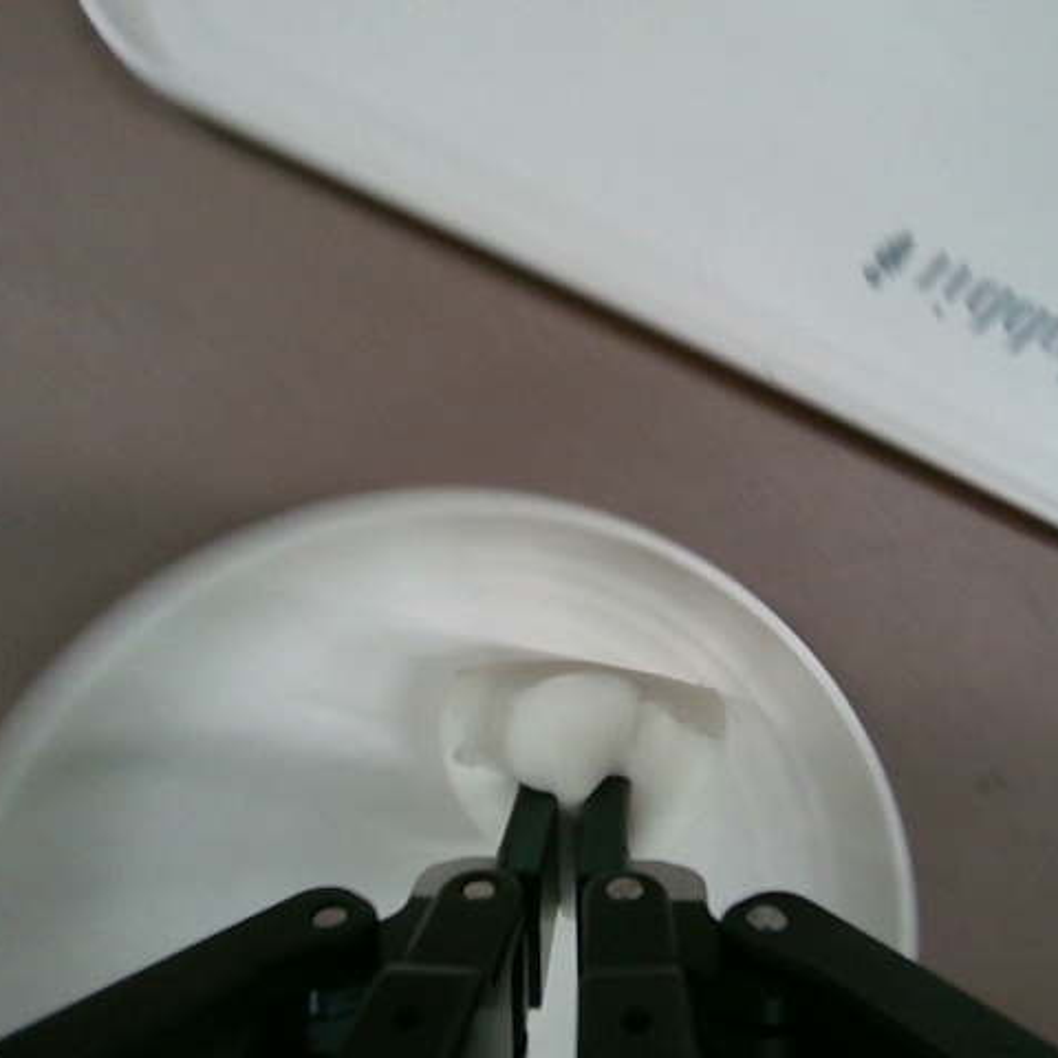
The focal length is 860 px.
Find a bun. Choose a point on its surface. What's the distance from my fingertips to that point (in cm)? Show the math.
Where the fingertips would meet: at (572, 861), depth ≈ 16.4 cm
Bun: at (578, 730), depth ≈ 16.8 cm
Forward = object depth - fingertip depth = 16.8 - 16.4 = 0.4 cm
Right of the fingertips ≈ 0.1 cm
Down from the fingertips ≈ -2.4 cm
Total distance = √(forward² + right² + down²) = √(0.4² + 0.1² + (-2.4)²) = 2.4 cm
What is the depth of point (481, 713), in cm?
17.6
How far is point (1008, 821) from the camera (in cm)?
21.9
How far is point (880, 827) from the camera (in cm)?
19.0
